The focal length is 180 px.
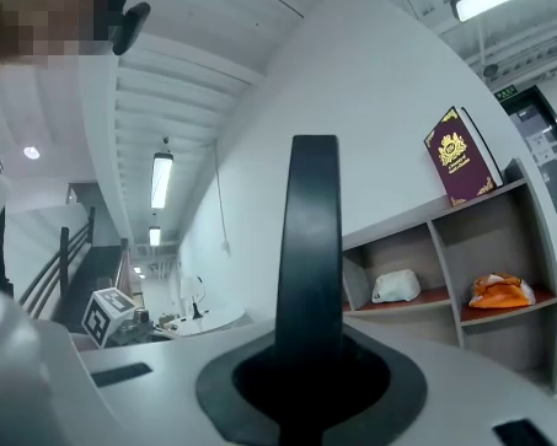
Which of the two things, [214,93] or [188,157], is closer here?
[214,93]

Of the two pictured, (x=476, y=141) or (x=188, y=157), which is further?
(x=188, y=157)

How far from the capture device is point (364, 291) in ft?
1.957

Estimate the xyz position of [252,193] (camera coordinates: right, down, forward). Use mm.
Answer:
(-191, -215, 1367)

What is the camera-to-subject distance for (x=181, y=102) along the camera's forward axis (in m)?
1.586

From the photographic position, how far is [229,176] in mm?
1760

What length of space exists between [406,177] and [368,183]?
147 millimetres

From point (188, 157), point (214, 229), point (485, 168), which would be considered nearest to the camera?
point (485, 168)

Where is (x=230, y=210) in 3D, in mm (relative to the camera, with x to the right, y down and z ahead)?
(-440, -112, 1715)

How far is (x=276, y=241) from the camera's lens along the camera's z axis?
112.7 cm

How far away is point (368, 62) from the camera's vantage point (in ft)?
1.948

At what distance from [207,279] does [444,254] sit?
8.630 ft

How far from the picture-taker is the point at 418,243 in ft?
1.560

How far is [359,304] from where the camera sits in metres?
0.555

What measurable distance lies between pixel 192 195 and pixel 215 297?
1.774 meters

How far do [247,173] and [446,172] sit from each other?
1.303 meters

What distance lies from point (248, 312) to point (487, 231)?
5.237 ft

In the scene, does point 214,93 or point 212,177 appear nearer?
point 214,93

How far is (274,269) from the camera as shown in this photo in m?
1.142

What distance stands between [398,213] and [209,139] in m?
2.279

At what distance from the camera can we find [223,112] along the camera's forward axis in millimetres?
1835

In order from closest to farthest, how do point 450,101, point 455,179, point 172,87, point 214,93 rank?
point 455,179 → point 450,101 → point 172,87 → point 214,93

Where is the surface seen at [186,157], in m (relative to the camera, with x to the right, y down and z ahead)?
(-1.240, -0.848, 2.356)
